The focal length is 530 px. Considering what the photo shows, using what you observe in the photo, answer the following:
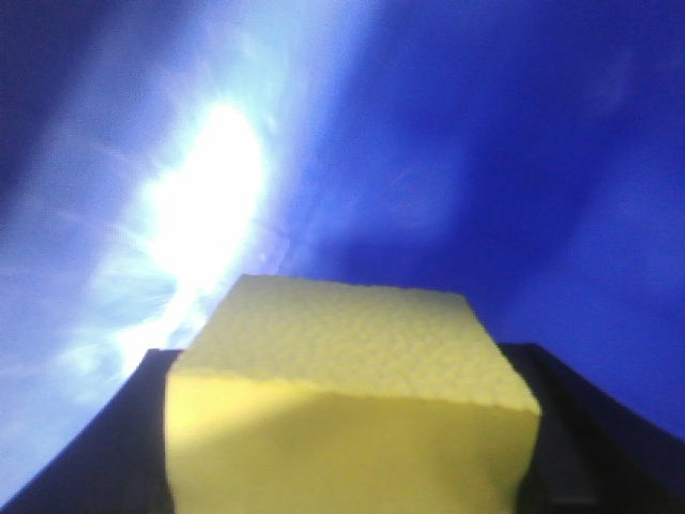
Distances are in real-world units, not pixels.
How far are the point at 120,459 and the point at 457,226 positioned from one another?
0.475 ft

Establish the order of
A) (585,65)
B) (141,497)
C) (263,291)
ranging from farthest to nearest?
(585,65), (263,291), (141,497)

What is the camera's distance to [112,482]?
0.070 meters

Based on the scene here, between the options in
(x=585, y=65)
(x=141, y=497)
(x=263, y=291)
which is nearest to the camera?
(x=141, y=497)

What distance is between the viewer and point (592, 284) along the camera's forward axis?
0.193 meters

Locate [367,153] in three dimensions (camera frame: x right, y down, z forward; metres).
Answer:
(0.009, -0.030, 0.188)

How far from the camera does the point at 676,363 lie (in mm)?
193

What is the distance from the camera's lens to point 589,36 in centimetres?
18.7

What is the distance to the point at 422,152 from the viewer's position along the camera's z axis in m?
0.189

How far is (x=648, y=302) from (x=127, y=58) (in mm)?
202

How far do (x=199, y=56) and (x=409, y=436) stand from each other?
0.497ft

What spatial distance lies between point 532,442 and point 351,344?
0.031 m

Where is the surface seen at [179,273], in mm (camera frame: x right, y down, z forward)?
(-58, 12, 190)

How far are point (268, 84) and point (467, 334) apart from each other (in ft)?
0.409

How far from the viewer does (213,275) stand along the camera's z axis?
0.194m

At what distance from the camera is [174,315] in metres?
0.191

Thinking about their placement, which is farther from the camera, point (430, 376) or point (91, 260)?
point (91, 260)

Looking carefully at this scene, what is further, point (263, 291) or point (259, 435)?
point (263, 291)

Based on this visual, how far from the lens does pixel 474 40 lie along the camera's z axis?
18.6cm

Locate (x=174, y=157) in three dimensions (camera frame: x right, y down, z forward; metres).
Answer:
(-0.060, -0.029, 0.190)

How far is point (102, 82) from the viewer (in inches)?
7.30

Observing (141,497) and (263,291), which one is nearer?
(141,497)

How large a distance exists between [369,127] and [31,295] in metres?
0.133
